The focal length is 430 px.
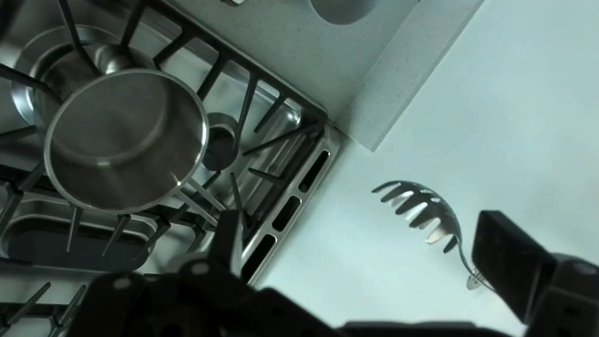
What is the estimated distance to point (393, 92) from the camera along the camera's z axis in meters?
0.810

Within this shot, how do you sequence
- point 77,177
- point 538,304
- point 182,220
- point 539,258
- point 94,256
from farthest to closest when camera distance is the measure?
1. point 182,220
2. point 94,256
3. point 77,177
4. point 539,258
5. point 538,304

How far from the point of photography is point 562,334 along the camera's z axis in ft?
0.283

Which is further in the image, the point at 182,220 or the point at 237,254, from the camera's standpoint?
the point at 182,220

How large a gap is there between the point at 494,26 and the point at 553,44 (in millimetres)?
98

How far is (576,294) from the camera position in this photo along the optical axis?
0.341ft

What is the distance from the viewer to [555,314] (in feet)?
0.301

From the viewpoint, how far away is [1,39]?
45.5 centimetres

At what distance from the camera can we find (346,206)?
0.816 m

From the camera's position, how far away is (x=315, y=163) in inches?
31.97

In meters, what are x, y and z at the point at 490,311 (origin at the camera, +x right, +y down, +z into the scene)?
(0.276, 0.209, 0.643)

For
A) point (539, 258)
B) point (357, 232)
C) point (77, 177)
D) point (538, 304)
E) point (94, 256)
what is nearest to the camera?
point (538, 304)

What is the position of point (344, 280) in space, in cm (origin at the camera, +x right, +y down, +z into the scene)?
(7.9, 20.2, 78.1)

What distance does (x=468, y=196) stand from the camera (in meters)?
0.700

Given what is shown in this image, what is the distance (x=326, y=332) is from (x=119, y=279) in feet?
0.174

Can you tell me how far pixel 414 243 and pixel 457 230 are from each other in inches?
14.61

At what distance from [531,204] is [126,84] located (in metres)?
0.579

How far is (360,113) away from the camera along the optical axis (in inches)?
32.96

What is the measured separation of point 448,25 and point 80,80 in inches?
24.53

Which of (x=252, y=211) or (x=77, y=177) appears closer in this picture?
(x=77, y=177)

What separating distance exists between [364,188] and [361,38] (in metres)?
0.270

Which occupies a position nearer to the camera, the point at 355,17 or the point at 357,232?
the point at 355,17

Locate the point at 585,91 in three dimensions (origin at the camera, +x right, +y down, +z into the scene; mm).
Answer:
(407, -110, 649)
